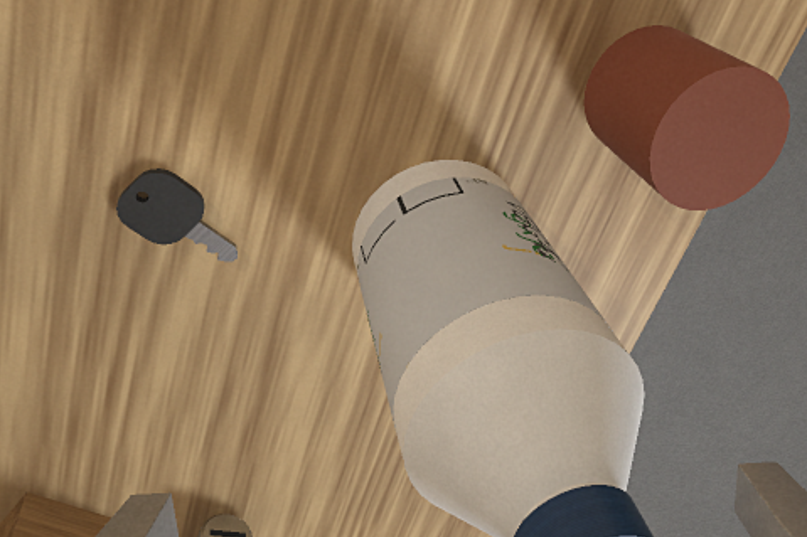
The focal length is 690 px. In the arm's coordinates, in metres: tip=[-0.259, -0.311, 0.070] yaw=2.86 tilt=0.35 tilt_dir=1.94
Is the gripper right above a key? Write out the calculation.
Key: pixel (171, 212)
Going straight down, the gripper lands at: (354, 171)
Error right in the picture ≈ -0.061 m
Error up in the picture ≈ -0.004 m
Picture right, in the arm's axes = (cos(yaw), sin(yaw)) = (cos(2.86), sin(2.86)) = (-0.961, 0.278)
Picture up, in the arm's axes = (-sin(yaw), cos(yaw)) = (-0.278, -0.961)
Move = error right * picture right + error up * picture up = -0.061 * (-0.961, 0.278) + (-0.004) * (-0.278, -0.961) = (0.060, -0.013) m
New position = tip + move = (-0.259, -0.311) + (0.060, -0.013) = (-0.199, -0.324) m
Distance to move = sqrt(0.060^2 + (-0.013)^2) = 0.061 m
Lined up (within 0.02 m)? 0.061 >= 0.02, so no
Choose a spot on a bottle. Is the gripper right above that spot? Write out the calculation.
Bottle: pixel (506, 386)
Going straight down, the gripper lands at: (354, 171)
Error right in the picture ≈ 0.021 m
Error up in the picture ≈ -0.007 m
Picture right, in the arm's axes = (cos(yaw), sin(yaw)) = (cos(2.86), sin(2.86)) = (-0.961, 0.278)
Picture up, in the arm's axes = (-sin(yaw), cos(yaw)) = (-0.278, -0.961)
Move = error right * picture right + error up * picture up = 0.021 * (-0.961, 0.278) + (-0.007) * (-0.278, -0.961) = (-0.018, 0.013) m
New position = tip + move = (-0.259, -0.311) + (-0.018, 0.013) = (-0.277, -0.298) m
Distance to move = sqrt((-0.018)^2 + 0.013^2) = 0.022 m
Lined up (within 0.02 m)? 0.022 >= 0.02, so no
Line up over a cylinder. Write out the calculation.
Cylinder: pixel (686, 116)
Going straight down, the gripper lands at: (354, 171)
Error right in the picture ≈ 0.097 m
Error up in the picture ≈ 0.026 m
Picture right, in the arm's axes = (cos(yaw), sin(yaw)) = (cos(2.86), sin(2.86)) = (-0.961, 0.278)
Picture up, in the arm's axes = (-sin(yaw), cos(yaw)) = (-0.278, -0.961)
Move = error right * picture right + error up * picture up = 0.097 * (-0.961, 0.278) + 0.026 * (-0.278, -0.961) = (-0.100, 0.002) m
New position = tip + move = (-0.259, -0.311) + (-0.100, 0.002) = (-0.359, -0.309) m
Distance to move = sqrt((-0.100)^2 + 0.002^2) = 0.100 m
Lined up to begin with (within 0.02 m)? 0.100 >= 0.02, so no
